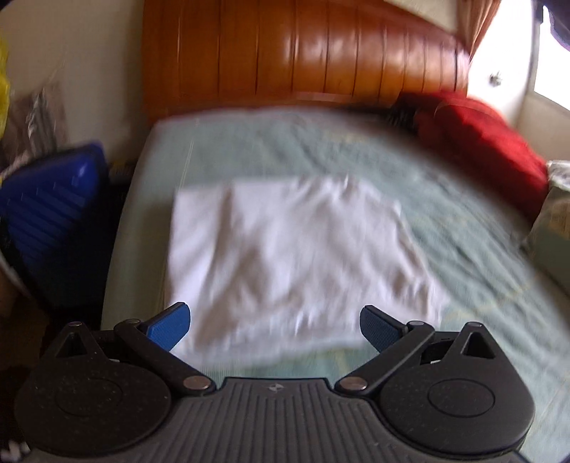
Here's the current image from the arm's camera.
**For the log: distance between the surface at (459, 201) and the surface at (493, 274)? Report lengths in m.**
Straight line: 0.204 m.

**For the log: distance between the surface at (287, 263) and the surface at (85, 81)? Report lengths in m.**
Straight line: 1.014 m.

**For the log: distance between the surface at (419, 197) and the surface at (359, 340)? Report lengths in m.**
Straight line: 0.324 m.

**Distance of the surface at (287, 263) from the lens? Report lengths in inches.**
Close to 9.2 in.

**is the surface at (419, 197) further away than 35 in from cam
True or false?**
False.

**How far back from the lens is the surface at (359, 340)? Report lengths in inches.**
Looks like 7.8 in.

